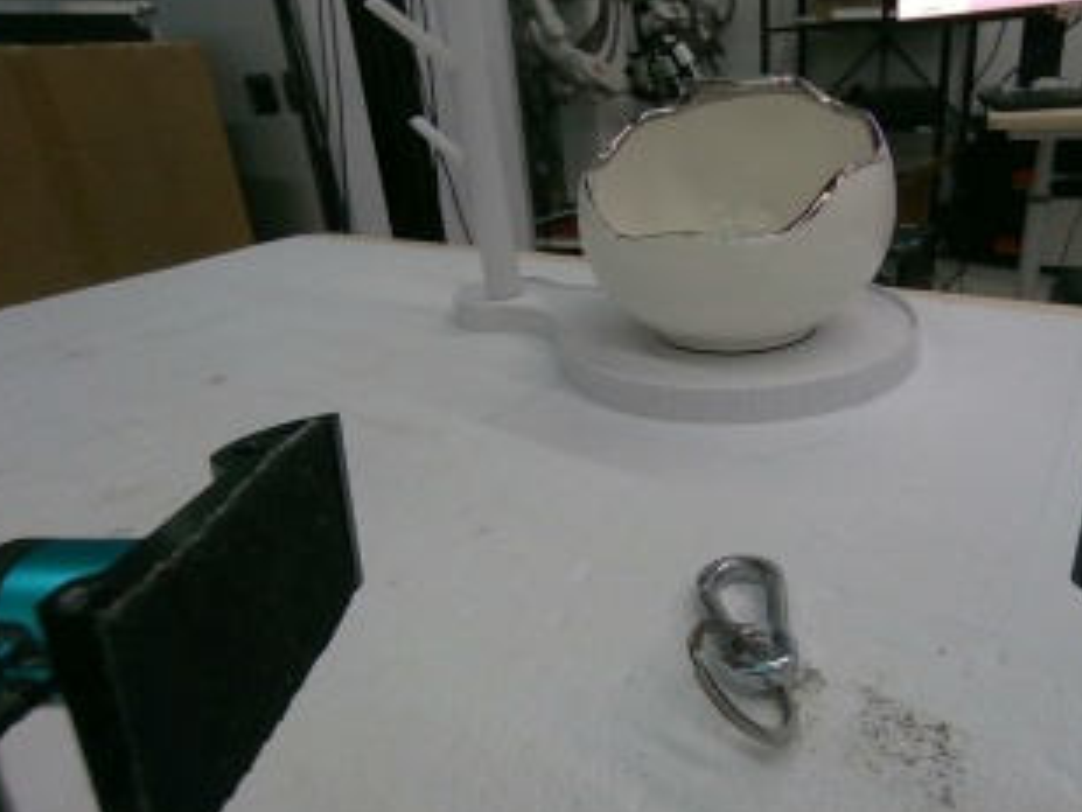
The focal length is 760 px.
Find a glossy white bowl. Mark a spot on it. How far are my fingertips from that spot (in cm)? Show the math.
Where the fingertips would meet: at (693, 456), depth ≈ 11.2 cm
Glossy white bowl: at (740, 187), depth ≈ 36.4 cm
Ahead = object depth - fingertip depth = 36.4 - 11.2 = 25.2 cm
Right of the fingertips ≈ 4.3 cm
Down from the fingertips ≈ -11.4 cm
Straight-line distance = sqrt(ahead^2 + right^2 + down^2) = sqrt(25.2^2 + 4.3^2 + (-11.4)^2) = 28.0 cm
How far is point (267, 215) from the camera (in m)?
2.391
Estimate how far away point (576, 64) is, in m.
2.753
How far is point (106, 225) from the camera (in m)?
1.770
